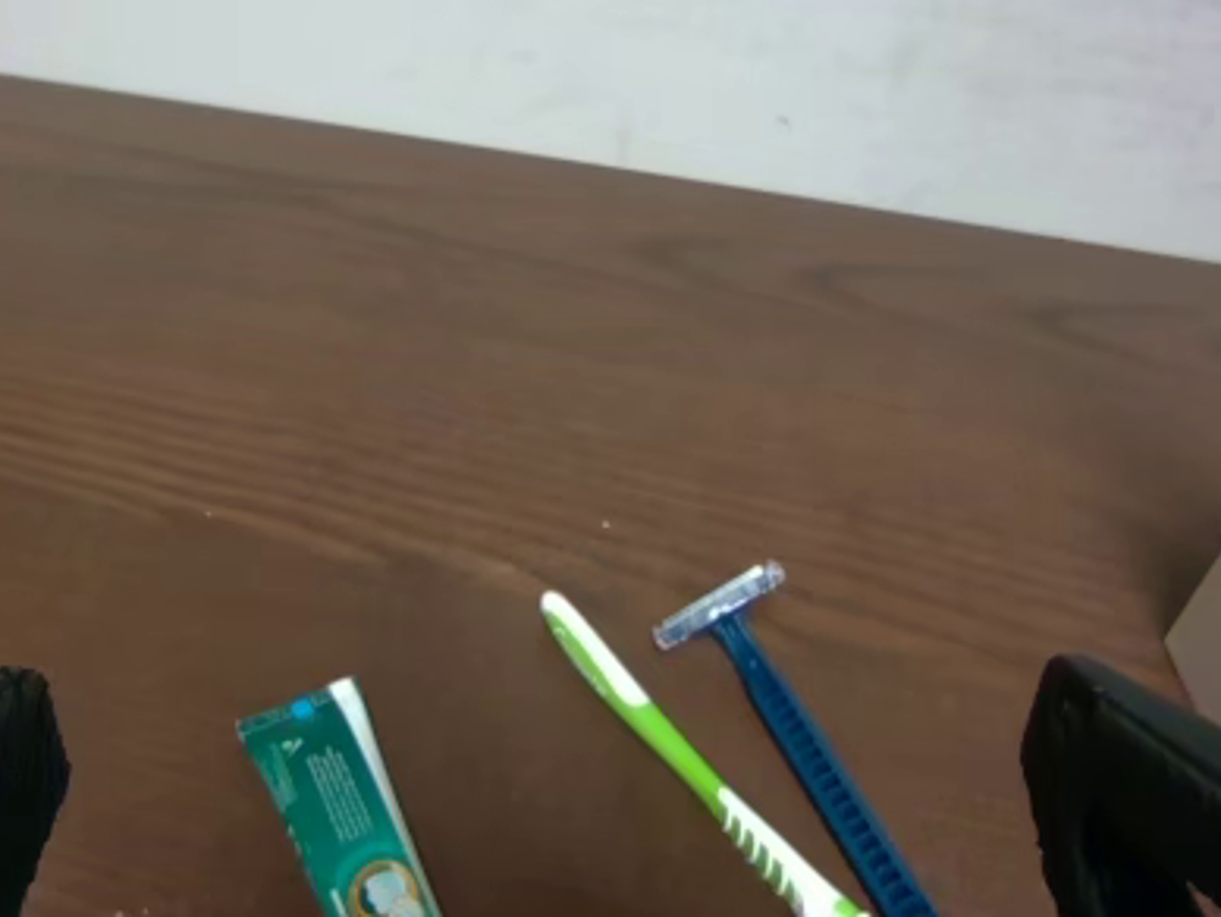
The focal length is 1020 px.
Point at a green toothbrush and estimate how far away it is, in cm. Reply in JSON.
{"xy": [786, 871], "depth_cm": 24.5}
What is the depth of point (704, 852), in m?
0.259
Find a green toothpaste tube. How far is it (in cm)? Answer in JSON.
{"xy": [312, 745], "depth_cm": 26.3}
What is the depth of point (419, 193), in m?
0.567
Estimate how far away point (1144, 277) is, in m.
0.555
